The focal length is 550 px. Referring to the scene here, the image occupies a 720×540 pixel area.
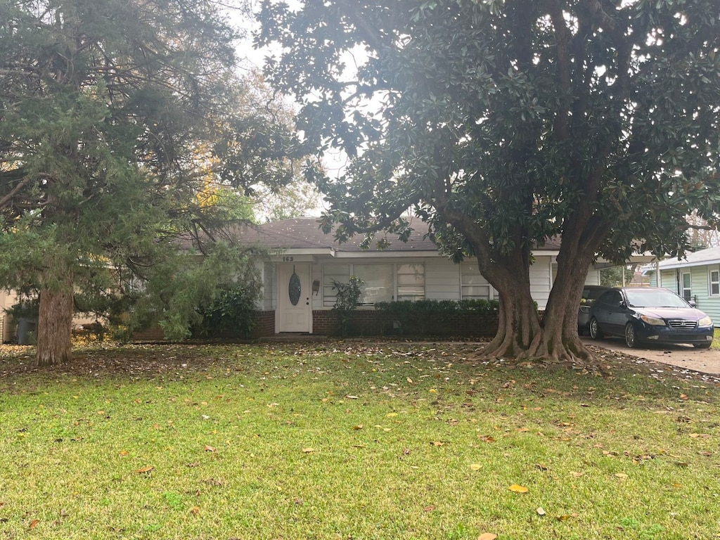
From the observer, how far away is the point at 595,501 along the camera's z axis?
12.2ft

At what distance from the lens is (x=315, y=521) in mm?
3424

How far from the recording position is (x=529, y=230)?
10.4m

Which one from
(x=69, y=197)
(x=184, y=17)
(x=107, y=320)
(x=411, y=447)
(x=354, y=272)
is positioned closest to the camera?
(x=411, y=447)

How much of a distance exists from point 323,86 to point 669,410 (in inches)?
312

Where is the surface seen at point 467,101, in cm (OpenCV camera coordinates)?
(162, -255, 832)

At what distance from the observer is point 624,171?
29.8 ft

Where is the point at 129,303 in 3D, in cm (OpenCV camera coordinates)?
(-491, 71, 1173)

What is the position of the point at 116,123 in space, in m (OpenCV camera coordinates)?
(-4.26, -2.56, 9.60)

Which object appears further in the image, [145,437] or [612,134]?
[612,134]

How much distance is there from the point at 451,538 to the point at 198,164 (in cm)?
1101

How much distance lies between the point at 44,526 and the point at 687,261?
23946 millimetres

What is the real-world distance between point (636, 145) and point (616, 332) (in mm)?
7315

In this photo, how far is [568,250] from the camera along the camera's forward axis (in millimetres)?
10719

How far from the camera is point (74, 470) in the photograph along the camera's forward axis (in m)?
4.37

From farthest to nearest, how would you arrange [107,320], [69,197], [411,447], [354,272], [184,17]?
[354,272] > [107,320] > [184,17] > [69,197] > [411,447]

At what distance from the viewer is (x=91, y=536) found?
3.22 m

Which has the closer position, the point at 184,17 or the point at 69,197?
the point at 69,197

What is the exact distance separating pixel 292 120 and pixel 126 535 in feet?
31.7

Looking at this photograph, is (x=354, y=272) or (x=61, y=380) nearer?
(x=61, y=380)

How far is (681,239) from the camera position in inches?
438

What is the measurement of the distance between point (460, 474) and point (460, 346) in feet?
32.1

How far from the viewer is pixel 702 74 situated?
789 centimetres
